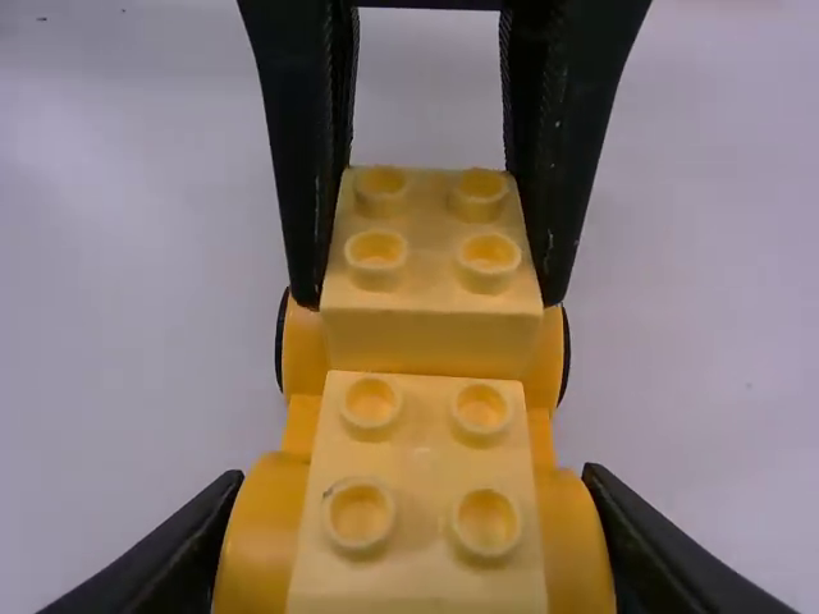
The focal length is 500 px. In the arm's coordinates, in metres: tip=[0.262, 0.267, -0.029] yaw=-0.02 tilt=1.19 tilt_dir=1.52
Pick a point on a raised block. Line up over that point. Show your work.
Raised block: at (431, 274)
Where the gripper would land: (414, 496)
Offset right in the image ≈ 0.001 m
Offset up in the image ≈ 0.019 m
Image right, in the arm's axes = (cos(yaw), sin(yaw)) = (cos(-0.02), sin(-0.02)) = (1.000, -0.020)
Image up, in the arm's axes = (-sin(yaw), cos(yaw)) = (0.020, 1.000)
Move = offset right × image right + offset up × image up = 0.001 × (1.000, -0.020) + 0.019 × (0.020, 1.000) = (0.001, 0.019) m
Target = tip + move = (0.262, 0.267) + (0.001, 0.019) = (0.263, 0.286) m
Length of the move = √(0.001² + 0.019²) = 0.019 m
Already lined up (within 0.02 m)? 0.019 < 0.02, so yes
